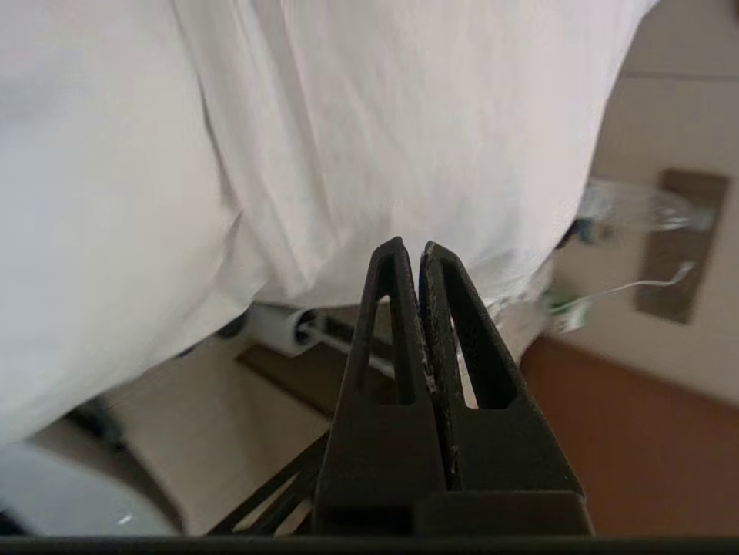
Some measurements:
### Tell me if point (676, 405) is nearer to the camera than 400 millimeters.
no

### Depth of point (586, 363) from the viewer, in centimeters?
Maybe 93.4 centimeters.

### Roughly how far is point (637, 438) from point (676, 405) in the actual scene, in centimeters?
roughly 9.2 centimeters

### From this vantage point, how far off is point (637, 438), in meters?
0.879 meters from the camera.

